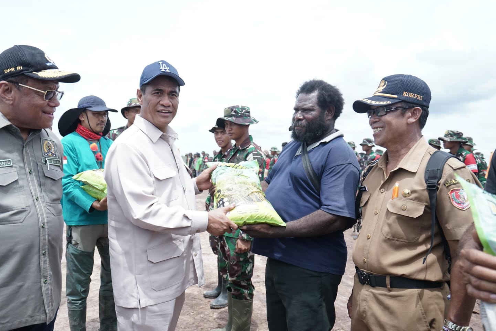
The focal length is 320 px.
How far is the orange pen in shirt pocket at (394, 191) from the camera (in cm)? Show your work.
Edges: (396, 182), (394, 198)
True span ≈ 11.3 cm
Span in the image = sqrt((396 - 394)^2 + (198 - 182)^2) = 16 px
Distance = focal length * true span / span in the image = 320 * 11.3 / 16 = 226.0 cm
